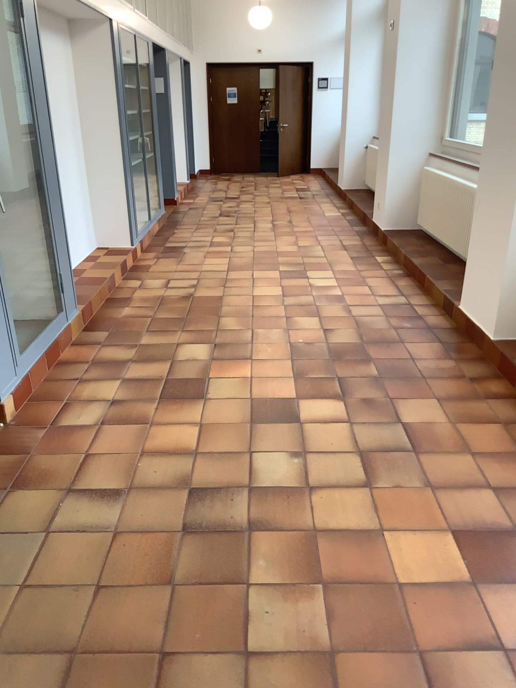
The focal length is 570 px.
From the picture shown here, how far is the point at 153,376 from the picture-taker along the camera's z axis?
330cm

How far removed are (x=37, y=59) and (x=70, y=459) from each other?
233cm

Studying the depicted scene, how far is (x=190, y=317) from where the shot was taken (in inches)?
165

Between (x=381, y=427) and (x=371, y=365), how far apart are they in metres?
0.71

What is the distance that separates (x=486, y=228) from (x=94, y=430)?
2.66m

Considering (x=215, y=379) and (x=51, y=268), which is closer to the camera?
(x=215, y=379)

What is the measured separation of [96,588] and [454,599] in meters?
1.15

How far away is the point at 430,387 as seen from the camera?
3172mm

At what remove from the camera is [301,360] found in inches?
138

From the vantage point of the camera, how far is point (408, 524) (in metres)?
2.14

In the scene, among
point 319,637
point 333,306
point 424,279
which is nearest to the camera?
point 319,637

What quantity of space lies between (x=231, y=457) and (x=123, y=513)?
55 cm

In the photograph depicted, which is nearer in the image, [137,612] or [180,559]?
[137,612]

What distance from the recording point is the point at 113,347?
3.69 meters

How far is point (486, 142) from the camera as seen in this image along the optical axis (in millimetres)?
3592

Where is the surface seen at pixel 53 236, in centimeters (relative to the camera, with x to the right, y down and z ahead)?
(-130, -64, 366)

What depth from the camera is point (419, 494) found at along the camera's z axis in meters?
2.30

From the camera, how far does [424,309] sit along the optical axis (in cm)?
433

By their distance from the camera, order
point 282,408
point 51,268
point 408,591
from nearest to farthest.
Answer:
point 408,591 → point 282,408 → point 51,268

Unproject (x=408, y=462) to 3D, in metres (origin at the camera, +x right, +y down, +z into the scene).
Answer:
(0.67, 0.55, 2.51)

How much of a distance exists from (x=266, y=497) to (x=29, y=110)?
105 inches

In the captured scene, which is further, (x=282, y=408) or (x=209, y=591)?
(x=282, y=408)

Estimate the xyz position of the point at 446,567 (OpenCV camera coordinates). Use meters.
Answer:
(0.64, 0.78, 1.93)
